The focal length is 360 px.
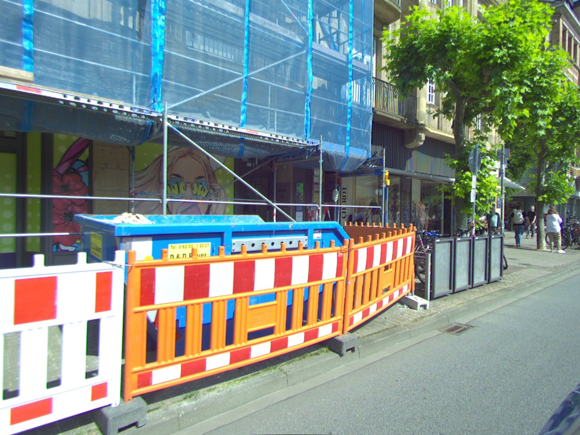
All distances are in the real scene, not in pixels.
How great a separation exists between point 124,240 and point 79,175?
460 cm

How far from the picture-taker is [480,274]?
6942 mm

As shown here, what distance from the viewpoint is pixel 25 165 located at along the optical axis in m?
6.50

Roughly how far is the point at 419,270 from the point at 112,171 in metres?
6.02

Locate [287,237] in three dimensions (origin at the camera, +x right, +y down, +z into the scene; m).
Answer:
(-0.03, 0.21, 3.99)

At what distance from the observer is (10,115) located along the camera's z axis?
4.44 m

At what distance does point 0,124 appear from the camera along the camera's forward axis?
15.1ft

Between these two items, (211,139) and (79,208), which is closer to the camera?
(211,139)

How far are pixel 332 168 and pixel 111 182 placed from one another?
181 inches

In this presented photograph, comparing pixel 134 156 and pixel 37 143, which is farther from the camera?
pixel 134 156

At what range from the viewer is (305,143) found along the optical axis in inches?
270

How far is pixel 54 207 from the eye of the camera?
646cm

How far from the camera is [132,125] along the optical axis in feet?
17.3

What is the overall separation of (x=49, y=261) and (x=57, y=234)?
8.41 ft

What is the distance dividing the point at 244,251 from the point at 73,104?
10.3ft

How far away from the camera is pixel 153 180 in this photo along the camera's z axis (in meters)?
7.56

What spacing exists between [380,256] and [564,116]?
11.9 meters

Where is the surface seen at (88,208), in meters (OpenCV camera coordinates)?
(-3.76, -0.17, 6.76)

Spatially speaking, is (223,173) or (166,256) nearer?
(166,256)

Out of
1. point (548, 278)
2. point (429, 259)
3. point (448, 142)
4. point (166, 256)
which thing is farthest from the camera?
point (448, 142)

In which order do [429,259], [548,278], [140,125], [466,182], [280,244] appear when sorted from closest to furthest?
[280,244] < [140,125] < [429,259] < [548,278] < [466,182]

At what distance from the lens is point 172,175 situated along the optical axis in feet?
25.6

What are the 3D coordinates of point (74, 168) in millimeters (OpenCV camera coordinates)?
(-3930, -854, 6609)
